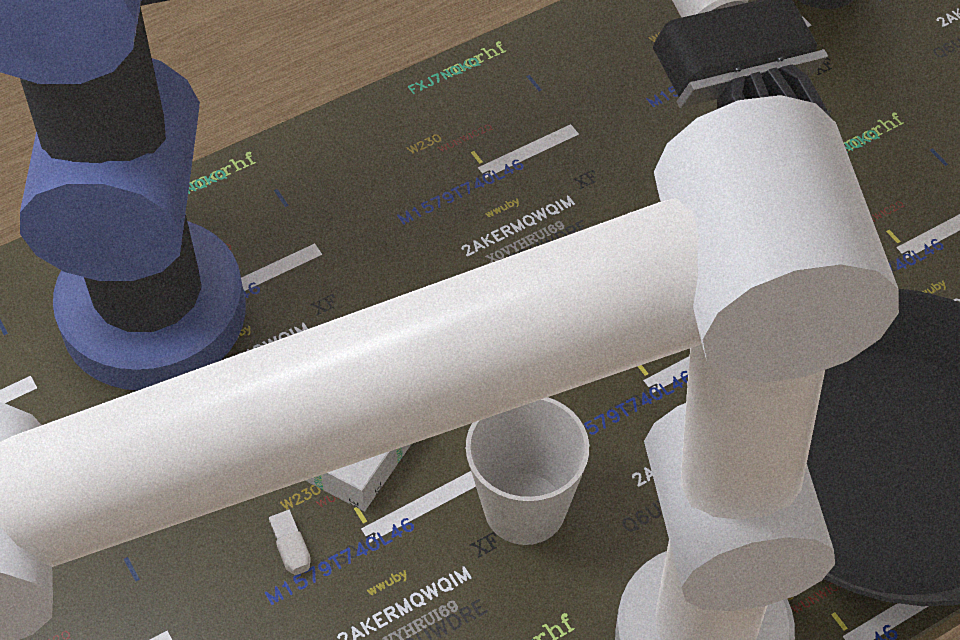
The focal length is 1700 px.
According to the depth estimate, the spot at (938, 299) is 116.9 cm from the camera.
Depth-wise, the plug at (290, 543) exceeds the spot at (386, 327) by 36.7 cm.
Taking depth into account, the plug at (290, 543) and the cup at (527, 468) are 16.5 cm apart.
